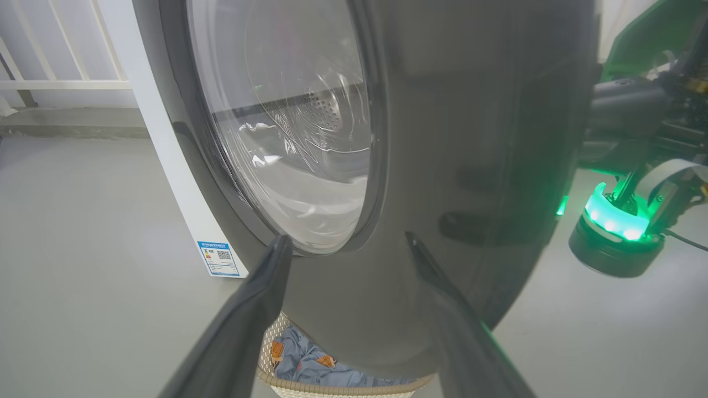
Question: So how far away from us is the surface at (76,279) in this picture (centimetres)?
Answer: Approx. 62.6 centimetres

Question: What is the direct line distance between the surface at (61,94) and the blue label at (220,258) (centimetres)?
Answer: Approx. 128.0 centimetres

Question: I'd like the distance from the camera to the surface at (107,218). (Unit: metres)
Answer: Approx. 0.803 metres

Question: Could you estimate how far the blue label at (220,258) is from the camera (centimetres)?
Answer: Approx. 59.1 centimetres

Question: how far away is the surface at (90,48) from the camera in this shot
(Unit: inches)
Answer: Approx. 38.7 inches

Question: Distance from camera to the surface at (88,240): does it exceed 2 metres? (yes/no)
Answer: No

